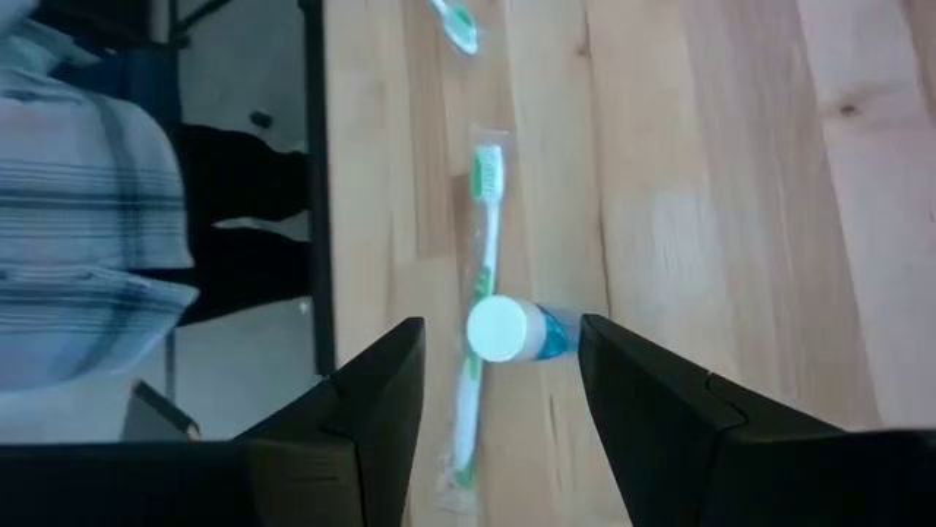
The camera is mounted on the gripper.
**From fingertips to the white cap at pixel 499,330, what's the distance? Round it.**
0.05 m

